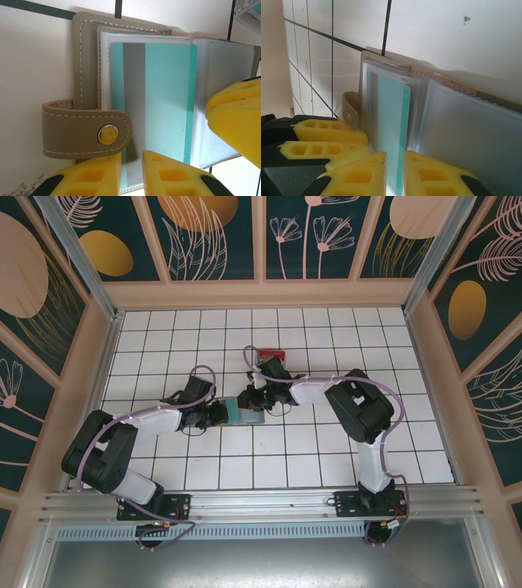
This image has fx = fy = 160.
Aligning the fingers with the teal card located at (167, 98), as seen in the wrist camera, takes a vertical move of 0.030 m up.
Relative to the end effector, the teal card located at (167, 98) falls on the right.
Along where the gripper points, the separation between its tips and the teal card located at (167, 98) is 0.018 m.
